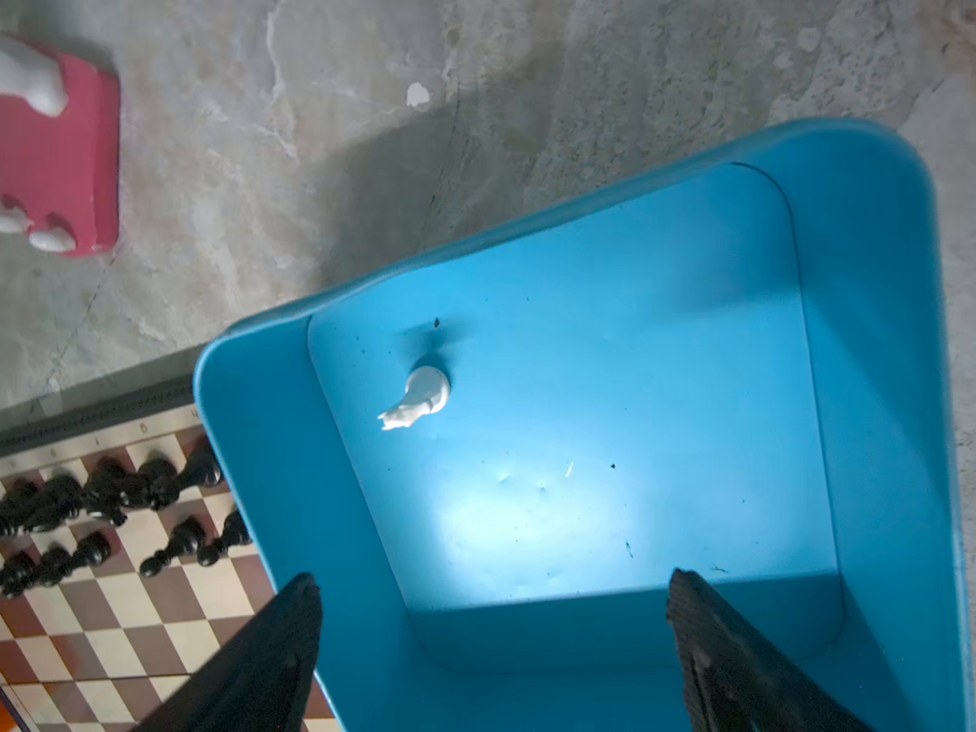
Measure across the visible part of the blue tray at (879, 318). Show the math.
True size ≈ 18.4 cm
Opposite edges: (232, 479), (950, 421)
Apparent size = √((950 - 232)² + (479 - 421)²) = 720 px
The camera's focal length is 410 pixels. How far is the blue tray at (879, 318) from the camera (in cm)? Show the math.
Depth = focal length · true size / apparent size = 410 · 18.4 / 720 = 10.5 cm
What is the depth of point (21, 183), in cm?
17.3
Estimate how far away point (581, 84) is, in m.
0.14
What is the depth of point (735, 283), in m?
0.14
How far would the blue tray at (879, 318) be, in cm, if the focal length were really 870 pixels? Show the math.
Depth = focal length · true size / apparent size = 870 · 18.4 / 720 = 22.2 cm
